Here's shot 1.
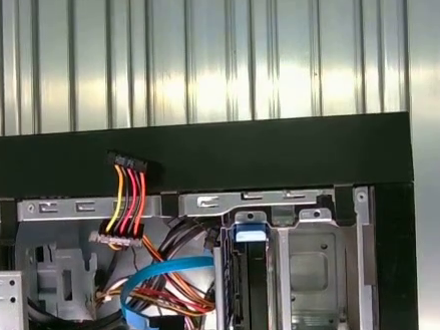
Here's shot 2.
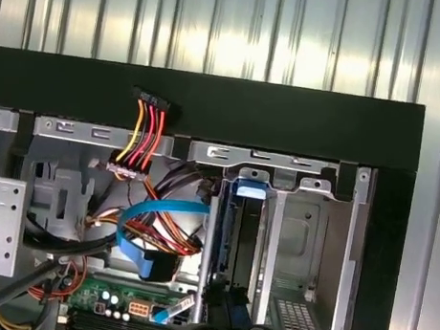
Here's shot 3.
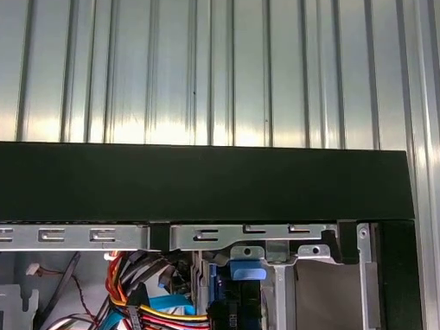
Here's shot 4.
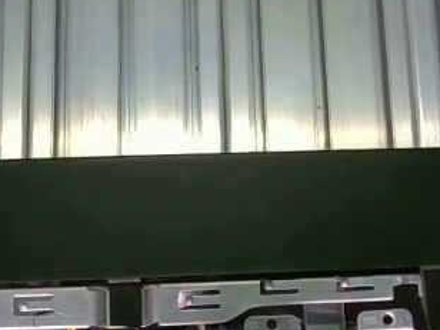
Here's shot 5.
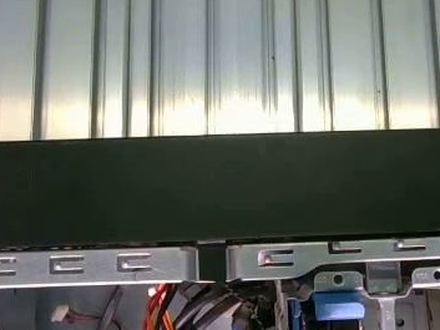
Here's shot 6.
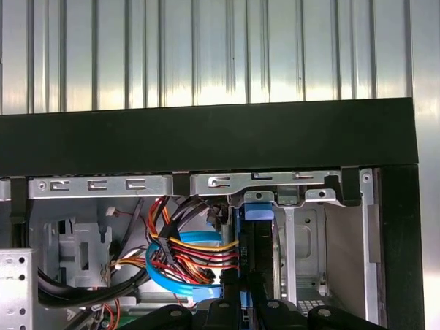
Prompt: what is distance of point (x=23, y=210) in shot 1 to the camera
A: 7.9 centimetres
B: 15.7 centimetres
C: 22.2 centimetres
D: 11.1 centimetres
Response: C: 22.2 centimetres

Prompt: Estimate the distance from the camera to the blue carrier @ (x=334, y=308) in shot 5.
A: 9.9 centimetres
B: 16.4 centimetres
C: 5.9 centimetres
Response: B: 16.4 centimetres

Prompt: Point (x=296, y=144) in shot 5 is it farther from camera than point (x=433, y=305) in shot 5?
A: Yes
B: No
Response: B: No

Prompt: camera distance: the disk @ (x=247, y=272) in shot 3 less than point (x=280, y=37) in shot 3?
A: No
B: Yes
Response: B: Yes

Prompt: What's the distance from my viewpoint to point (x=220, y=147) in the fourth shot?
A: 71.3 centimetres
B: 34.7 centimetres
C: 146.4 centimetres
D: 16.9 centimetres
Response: B: 34.7 centimetres

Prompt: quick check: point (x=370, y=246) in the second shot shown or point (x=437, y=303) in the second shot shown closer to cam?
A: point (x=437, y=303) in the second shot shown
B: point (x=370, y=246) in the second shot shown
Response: B: point (x=370, y=246) in the second shot shown

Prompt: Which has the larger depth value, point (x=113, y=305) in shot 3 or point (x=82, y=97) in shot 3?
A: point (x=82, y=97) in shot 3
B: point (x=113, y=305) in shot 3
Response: A: point (x=82, y=97) in shot 3

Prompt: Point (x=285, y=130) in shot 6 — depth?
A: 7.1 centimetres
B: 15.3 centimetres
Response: B: 15.3 centimetres

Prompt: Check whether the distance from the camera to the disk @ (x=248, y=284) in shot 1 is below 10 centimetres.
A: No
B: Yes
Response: A: No

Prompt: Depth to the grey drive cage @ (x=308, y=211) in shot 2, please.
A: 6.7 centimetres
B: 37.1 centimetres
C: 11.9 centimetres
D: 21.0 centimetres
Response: B: 37.1 centimetres

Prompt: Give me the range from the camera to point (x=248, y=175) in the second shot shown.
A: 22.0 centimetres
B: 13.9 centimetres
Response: A: 22.0 centimetres

